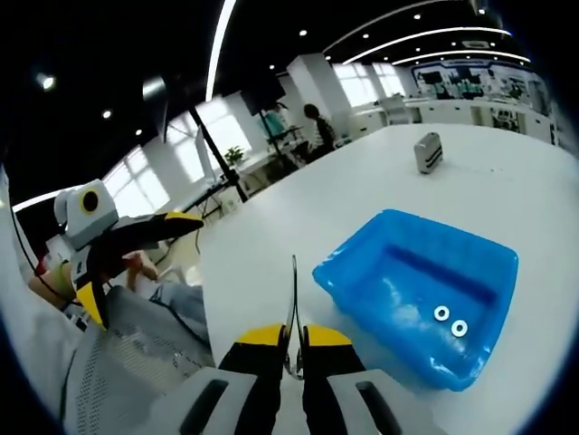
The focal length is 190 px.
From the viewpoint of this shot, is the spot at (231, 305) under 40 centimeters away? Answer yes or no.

yes

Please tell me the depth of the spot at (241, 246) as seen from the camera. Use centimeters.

40.9

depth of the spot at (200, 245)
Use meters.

0.553

